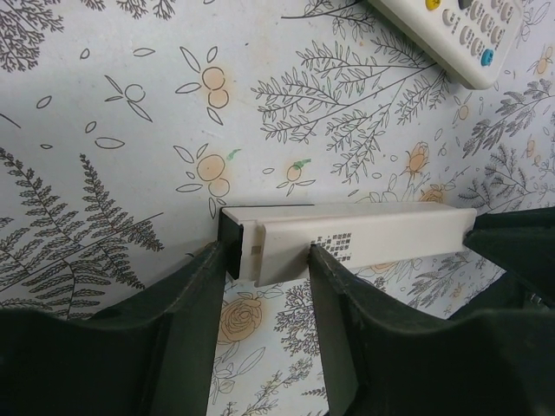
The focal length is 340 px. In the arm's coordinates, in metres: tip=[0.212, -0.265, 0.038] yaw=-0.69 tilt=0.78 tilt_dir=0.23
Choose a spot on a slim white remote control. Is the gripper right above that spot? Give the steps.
Slim white remote control: pixel (466, 35)
Going straight down, the gripper lands at: (267, 252)
Error right in the image ≈ 0.107 m
Error up in the image ≈ 0.096 m
Image right, in the arm's axes = (cos(yaw), sin(yaw)) = (cos(-0.69), sin(-0.69)) = (0.771, -0.637)
Image up, in the arm's axes = (-sin(yaw), cos(yaw)) = (0.637, 0.771)
Move = error right × image right + error up × image up = 0.107 × (0.771, -0.637) + 0.096 × (0.637, 0.771) = (0.144, 0.006) m
Target = tip + move = (0.212, -0.265) + (0.144, 0.006) = (0.356, -0.259) m
Distance to move = √(0.144² + 0.006²) = 0.144 m
Lined up (within 0.02 m)? 0.144 ≥ 0.02, so no
